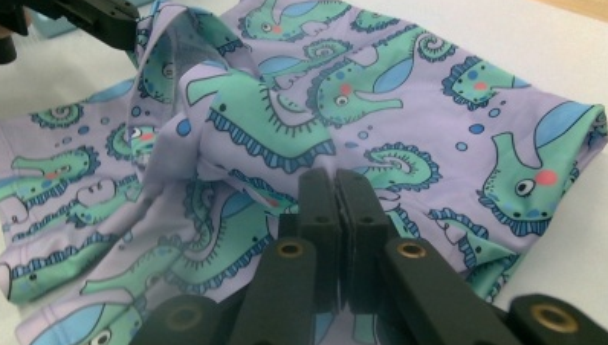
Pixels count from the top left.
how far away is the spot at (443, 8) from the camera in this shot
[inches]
It's roughly 12.7 inches from the lens.
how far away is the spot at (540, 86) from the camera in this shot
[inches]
It's roughly 9.4 inches from the lens.
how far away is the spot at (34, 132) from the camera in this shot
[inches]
It's roughly 9.6 inches from the lens.
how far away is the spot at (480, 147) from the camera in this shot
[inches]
It's roughly 7.4 inches from the lens.
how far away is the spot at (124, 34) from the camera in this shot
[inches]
It's roughly 7.9 inches from the lens.
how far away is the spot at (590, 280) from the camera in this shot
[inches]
It's roughly 6.1 inches from the lens.
